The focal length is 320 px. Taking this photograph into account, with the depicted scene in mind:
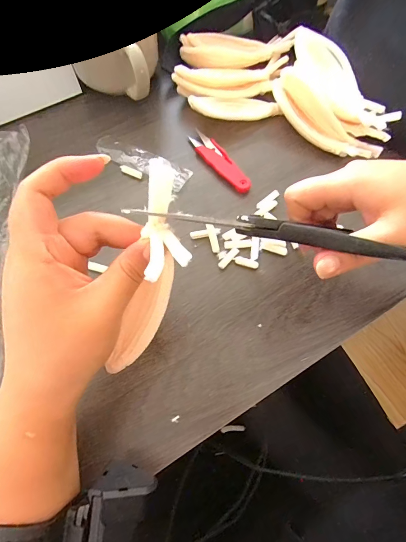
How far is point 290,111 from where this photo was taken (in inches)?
14.85

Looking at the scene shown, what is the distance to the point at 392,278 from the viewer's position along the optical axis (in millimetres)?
315

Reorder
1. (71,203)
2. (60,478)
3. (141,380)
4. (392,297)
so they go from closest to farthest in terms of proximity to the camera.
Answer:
1. (60,478)
2. (141,380)
3. (392,297)
4. (71,203)

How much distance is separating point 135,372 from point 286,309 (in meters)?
0.151

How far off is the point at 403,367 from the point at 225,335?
3.280ft

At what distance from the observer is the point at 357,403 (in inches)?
18.88

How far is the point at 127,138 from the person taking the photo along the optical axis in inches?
14.93

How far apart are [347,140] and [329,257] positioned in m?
0.229

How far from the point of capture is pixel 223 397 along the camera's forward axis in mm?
269

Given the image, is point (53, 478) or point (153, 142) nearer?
point (53, 478)

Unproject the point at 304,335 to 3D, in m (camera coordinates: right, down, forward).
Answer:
(0.094, 0.060, 0.291)

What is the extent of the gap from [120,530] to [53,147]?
37.4 cm

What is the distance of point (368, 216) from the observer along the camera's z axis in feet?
0.696

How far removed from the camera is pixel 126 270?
188mm

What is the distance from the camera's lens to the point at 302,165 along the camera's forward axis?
0.370 meters

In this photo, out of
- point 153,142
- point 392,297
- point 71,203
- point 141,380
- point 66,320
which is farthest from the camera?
point 153,142

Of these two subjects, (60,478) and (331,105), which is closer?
(60,478)

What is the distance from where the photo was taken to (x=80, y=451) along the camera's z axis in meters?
0.250

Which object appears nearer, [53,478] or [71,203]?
[53,478]

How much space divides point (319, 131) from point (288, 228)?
235 millimetres

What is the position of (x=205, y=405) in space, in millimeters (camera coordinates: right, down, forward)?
(2, 113, 265)

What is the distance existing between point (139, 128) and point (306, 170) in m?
0.209

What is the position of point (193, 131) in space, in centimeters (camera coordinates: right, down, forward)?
(-1.2, -17.0, 38.6)
